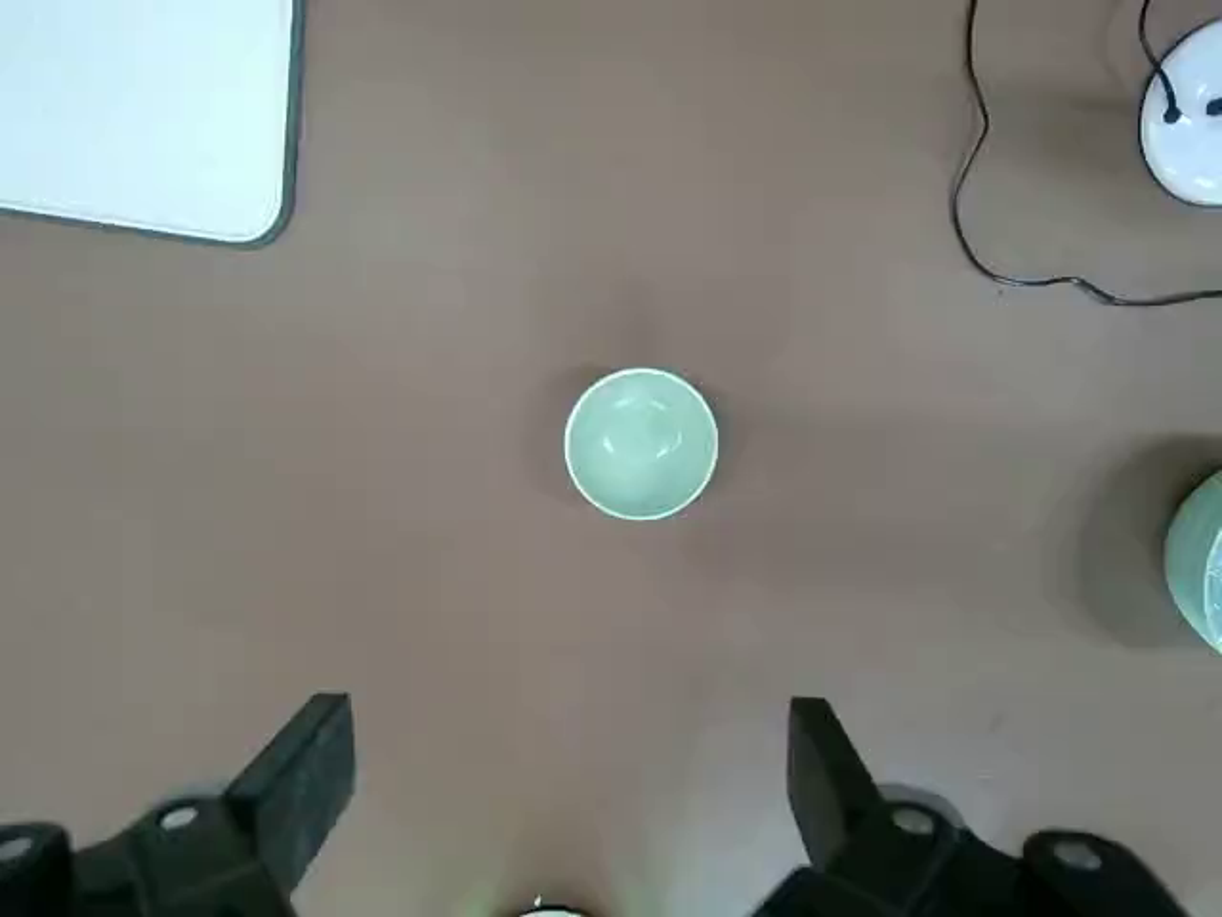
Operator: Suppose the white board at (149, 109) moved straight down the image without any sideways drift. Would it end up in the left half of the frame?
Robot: yes
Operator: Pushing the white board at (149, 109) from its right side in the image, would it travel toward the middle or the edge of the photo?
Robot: the edge
